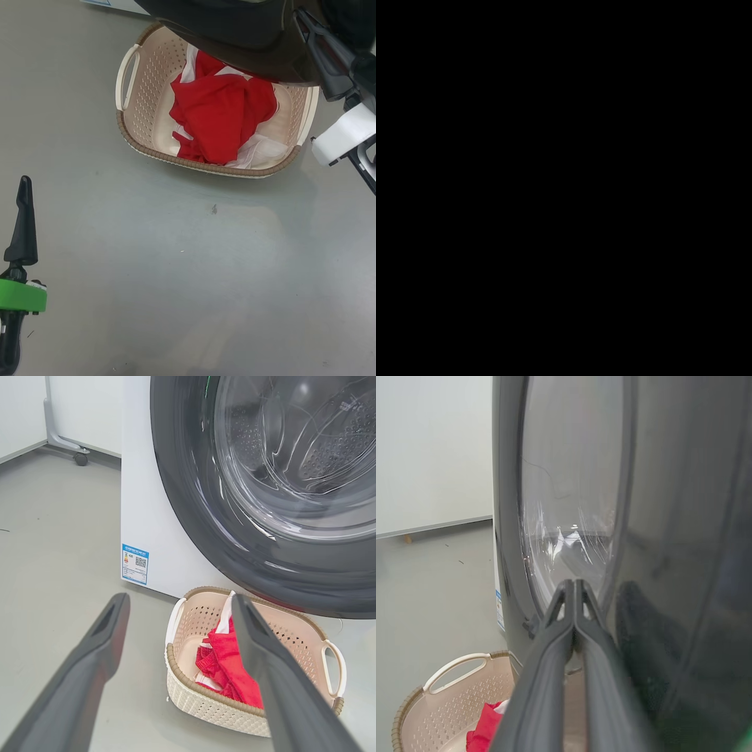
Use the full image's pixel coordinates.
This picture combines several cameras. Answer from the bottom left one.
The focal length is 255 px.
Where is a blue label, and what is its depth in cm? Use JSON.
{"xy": [133, 564], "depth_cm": 59.2}
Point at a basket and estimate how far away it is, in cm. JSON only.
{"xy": [205, 700], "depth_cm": 35.2}
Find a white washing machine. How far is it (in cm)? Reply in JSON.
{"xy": [148, 507], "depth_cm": 47.9}
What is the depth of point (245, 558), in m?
0.383
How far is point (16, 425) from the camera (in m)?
0.883
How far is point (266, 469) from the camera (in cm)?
39.0
